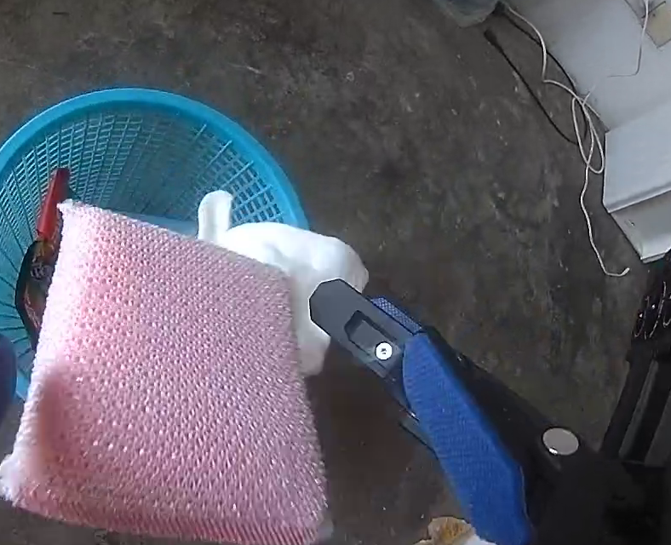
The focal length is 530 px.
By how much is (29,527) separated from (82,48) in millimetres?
543

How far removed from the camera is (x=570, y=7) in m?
1.015

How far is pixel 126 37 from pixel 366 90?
1.193 feet

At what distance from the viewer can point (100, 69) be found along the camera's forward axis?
0.531m

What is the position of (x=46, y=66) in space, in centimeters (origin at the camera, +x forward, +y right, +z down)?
(49.3, -32.1, -23.1)

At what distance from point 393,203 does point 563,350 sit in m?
0.485

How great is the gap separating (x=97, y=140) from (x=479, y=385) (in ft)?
1.165

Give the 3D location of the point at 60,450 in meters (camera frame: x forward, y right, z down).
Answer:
(0.083, -0.048, 0.034)

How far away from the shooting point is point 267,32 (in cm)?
67.5

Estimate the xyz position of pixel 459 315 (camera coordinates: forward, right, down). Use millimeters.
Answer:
(784, 190, 68)

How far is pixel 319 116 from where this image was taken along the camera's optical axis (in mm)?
697

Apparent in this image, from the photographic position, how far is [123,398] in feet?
0.298

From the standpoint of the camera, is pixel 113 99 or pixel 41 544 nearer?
pixel 113 99

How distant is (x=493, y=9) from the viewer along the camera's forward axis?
1.034 m

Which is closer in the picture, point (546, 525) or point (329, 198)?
point (546, 525)

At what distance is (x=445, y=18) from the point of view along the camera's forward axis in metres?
0.922

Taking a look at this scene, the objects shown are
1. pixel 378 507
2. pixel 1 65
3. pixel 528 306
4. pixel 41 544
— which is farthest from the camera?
pixel 528 306

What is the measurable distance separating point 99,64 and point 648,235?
1.255 meters

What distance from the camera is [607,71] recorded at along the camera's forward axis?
1.095 m

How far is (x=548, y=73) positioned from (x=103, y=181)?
3.508 feet

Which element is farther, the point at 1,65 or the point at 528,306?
the point at 528,306

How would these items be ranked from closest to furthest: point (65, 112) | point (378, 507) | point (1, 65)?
1. point (65, 112)
2. point (1, 65)
3. point (378, 507)

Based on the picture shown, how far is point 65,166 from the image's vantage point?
0.359 m
